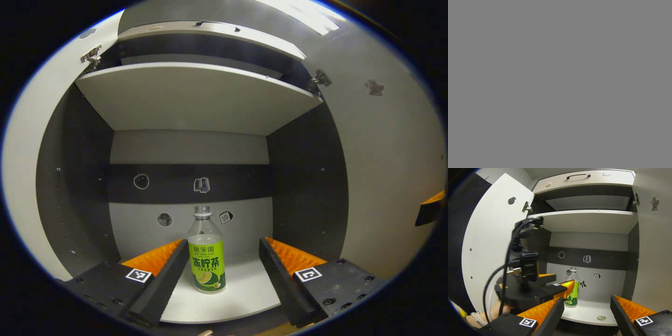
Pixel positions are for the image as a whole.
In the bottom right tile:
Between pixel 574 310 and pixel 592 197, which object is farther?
pixel 592 197

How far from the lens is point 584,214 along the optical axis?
340 mm

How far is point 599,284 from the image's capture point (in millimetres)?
482

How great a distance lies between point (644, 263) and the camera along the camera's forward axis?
0.575 feet

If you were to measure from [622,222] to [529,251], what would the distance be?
0.449 meters

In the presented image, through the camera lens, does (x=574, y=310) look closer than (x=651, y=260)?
No

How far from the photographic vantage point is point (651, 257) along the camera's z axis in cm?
14.5

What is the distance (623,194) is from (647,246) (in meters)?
0.328

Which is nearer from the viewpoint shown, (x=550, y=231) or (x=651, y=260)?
(x=651, y=260)

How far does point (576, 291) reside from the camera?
1.304 ft

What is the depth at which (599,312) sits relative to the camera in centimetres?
33.6

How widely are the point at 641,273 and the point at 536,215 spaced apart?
0.462 meters

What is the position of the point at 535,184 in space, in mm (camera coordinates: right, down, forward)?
(-173, -434, 453)

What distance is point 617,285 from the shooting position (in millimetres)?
440

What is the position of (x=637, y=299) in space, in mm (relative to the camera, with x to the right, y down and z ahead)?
(189, 144, 171)

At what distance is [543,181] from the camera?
44.3 centimetres

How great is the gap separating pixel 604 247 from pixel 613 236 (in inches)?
3.29
